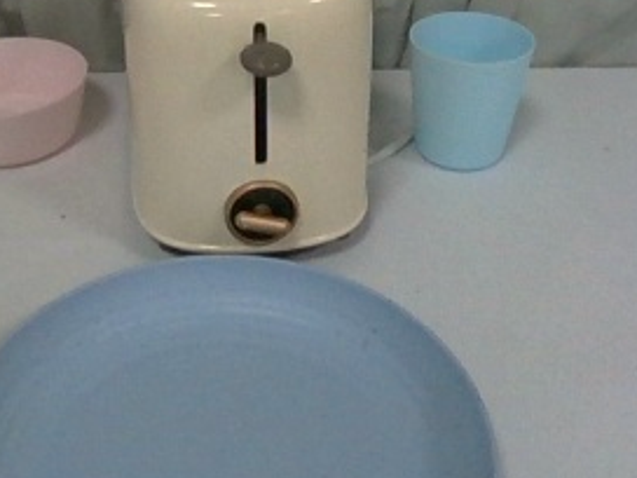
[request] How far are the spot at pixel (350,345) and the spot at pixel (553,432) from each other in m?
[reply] 0.098 m
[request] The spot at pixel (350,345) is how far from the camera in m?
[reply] 0.468 m
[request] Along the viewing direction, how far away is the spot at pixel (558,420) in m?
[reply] 0.451 m
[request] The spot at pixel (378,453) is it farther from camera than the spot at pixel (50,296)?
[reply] no
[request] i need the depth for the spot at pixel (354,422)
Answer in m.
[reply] 0.434 m
